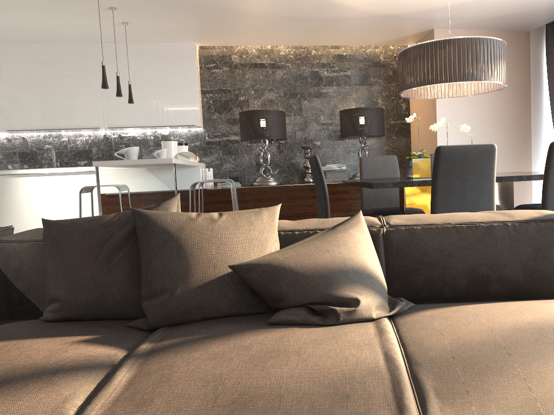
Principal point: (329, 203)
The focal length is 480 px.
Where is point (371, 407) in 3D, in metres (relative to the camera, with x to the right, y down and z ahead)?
(0.08, 0.40, 0.92)

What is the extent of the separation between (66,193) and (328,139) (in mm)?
3314

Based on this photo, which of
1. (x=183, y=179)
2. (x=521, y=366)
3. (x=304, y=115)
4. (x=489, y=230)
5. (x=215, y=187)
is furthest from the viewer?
(x=304, y=115)

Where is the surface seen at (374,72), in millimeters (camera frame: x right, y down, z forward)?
(629, -1824, 6664)

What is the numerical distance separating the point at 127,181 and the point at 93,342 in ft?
15.4

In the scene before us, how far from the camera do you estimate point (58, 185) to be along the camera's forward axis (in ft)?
17.9

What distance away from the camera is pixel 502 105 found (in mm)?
6055

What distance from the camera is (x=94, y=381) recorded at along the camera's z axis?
106 centimetres

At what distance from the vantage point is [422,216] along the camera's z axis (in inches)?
68.4

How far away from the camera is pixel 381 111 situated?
617 cm

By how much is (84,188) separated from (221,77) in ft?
8.70

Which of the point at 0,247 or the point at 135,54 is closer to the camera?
the point at 0,247

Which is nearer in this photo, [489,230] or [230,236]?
[230,236]

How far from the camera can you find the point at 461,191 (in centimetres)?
273

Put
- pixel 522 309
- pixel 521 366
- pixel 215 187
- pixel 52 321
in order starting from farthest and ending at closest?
pixel 215 187
pixel 52 321
pixel 522 309
pixel 521 366

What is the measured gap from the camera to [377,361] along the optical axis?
1.07m

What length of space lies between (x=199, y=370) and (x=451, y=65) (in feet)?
9.20

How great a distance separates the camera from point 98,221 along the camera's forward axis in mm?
1578

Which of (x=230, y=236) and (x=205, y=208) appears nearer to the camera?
(x=230, y=236)

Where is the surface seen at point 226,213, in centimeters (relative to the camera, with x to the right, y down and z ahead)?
(-34, 4, 157)

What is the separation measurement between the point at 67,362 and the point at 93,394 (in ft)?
0.55

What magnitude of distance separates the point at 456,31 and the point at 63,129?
4.93 meters

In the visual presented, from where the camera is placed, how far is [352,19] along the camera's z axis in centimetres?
527
